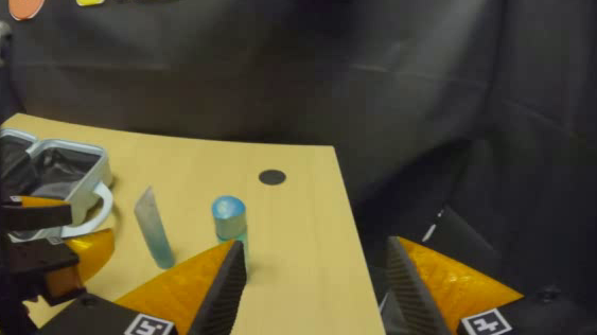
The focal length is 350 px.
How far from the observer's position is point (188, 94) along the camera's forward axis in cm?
75.4

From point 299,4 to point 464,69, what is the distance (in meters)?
0.41

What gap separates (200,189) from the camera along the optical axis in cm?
64.4

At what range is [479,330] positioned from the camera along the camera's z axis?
0.226 feet

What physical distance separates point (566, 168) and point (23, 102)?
1.30 meters

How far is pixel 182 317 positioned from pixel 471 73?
817 mm

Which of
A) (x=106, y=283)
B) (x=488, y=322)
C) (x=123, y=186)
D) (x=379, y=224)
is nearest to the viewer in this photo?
(x=488, y=322)

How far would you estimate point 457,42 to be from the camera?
668 millimetres

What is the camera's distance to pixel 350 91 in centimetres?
74.7

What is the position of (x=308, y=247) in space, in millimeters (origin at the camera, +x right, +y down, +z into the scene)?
(14, 143, 536)

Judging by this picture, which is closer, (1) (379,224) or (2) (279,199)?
(2) (279,199)

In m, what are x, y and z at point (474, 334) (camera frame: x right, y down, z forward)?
(0.041, 0.048, 0.068)

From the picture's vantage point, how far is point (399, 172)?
866mm

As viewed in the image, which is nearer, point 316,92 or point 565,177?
point 565,177

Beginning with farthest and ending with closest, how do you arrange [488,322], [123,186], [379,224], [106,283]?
1. [379,224]
2. [123,186]
3. [106,283]
4. [488,322]

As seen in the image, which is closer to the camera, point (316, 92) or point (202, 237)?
point (202, 237)

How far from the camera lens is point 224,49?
0.69 metres

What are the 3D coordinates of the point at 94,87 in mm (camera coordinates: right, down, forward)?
(-510, -207, 740)

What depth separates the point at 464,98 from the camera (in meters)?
0.75

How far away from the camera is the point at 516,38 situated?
600 mm

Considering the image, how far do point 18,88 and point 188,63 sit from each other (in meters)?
0.52

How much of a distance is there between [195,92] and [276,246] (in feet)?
1.45

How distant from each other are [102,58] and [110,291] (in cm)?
60.3
